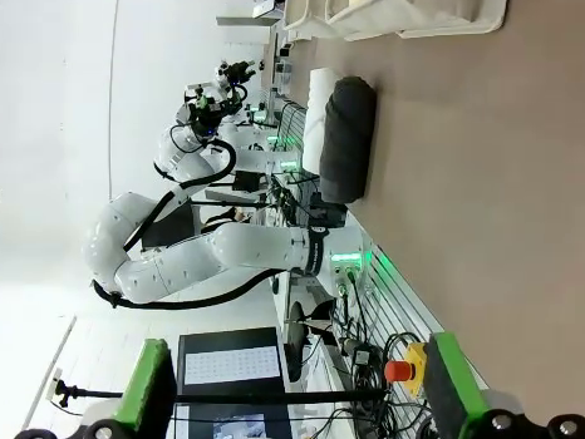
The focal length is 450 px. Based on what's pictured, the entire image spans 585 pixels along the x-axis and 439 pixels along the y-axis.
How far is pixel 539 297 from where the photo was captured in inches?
12.84

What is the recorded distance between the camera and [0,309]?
12.440 ft

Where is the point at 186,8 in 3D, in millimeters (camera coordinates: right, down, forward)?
(-1144, -2269, 4453)

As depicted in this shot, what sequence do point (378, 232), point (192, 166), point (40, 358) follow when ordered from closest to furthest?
point (378, 232) < point (192, 166) < point (40, 358)

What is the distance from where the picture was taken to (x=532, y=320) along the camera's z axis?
0.33 m

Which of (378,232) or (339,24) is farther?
(378,232)

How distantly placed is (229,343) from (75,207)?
13.037 feet

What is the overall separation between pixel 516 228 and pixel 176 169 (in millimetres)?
1086

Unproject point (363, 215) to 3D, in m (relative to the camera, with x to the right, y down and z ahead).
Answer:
(0.120, -0.008, 0.768)

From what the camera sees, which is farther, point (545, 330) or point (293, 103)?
point (293, 103)

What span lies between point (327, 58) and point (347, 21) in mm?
555

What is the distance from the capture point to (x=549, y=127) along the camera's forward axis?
0.32 metres

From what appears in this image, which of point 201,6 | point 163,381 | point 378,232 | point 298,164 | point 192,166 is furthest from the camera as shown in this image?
point 201,6

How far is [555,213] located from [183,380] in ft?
4.27

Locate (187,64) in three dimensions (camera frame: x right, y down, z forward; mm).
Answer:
(-1130, -1668, 4636)

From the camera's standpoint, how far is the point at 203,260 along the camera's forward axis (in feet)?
3.61

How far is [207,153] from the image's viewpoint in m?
1.29

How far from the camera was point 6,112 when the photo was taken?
4307 mm

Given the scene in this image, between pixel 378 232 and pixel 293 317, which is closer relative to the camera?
pixel 378 232

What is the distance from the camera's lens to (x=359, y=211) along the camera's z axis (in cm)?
78.9

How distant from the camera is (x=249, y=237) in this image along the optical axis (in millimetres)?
1100

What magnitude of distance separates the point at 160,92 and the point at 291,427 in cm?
418.7

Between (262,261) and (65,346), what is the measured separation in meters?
3.22
